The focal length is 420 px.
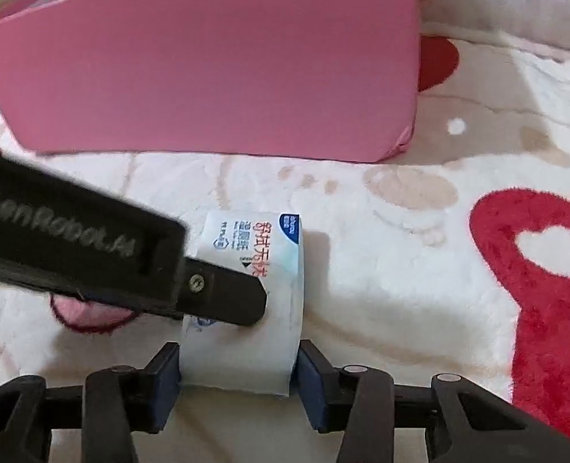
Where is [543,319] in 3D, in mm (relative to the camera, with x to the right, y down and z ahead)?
(104, 33, 144)

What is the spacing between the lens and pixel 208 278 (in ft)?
0.41

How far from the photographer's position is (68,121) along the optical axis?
0.25 m

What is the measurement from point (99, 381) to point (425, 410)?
73 mm

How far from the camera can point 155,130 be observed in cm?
24.4

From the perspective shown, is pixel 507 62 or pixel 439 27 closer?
pixel 507 62

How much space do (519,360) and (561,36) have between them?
0.32 m

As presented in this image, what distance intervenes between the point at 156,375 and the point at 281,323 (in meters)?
0.05

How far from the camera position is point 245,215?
165 mm

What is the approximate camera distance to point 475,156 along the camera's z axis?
0.721 feet

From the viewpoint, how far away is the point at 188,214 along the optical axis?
0.21 meters

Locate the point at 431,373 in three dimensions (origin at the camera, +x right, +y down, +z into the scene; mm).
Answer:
(53, 50, 140)

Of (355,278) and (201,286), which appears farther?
(355,278)

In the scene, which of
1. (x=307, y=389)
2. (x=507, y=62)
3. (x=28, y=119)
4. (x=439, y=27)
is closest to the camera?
(x=307, y=389)

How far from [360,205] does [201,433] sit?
12.8 centimetres

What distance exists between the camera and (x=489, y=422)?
0.07 meters

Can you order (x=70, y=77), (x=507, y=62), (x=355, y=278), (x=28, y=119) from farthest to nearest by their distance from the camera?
1. (x=507, y=62)
2. (x=28, y=119)
3. (x=70, y=77)
4. (x=355, y=278)

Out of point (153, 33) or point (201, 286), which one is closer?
point (201, 286)

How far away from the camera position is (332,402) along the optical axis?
9.3 cm

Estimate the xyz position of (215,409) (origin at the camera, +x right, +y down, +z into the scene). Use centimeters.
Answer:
(-2.4, 6.3, 13.9)

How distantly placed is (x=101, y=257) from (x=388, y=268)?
4.98 inches

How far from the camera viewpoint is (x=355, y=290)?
0.562 feet

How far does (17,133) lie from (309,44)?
0.23 meters
